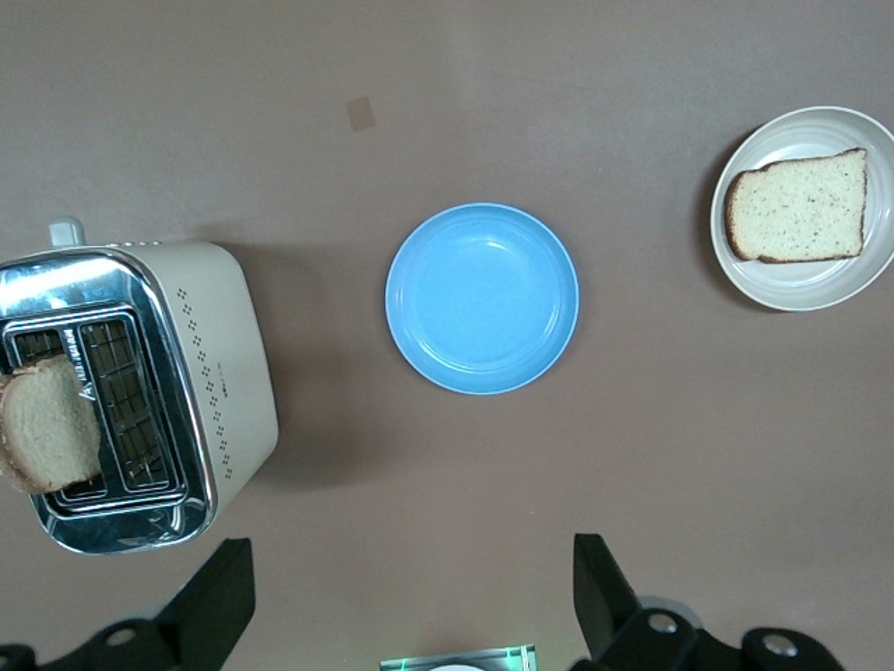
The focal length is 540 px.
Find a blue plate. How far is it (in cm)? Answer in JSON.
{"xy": [482, 299], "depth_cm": 57.5}
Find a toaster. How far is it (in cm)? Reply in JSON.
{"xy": [154, 322], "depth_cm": 40.7}
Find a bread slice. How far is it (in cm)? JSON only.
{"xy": [789, 210], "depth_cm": 54.0}
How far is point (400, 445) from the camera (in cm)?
61.7
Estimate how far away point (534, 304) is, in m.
0.573
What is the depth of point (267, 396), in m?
0.570
